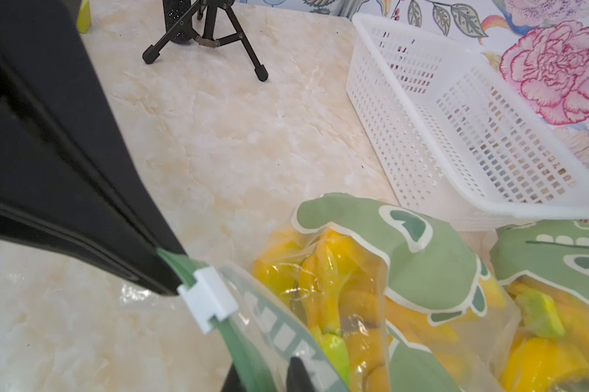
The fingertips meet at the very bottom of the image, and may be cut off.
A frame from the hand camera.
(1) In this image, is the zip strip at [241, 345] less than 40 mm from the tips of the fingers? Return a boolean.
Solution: true
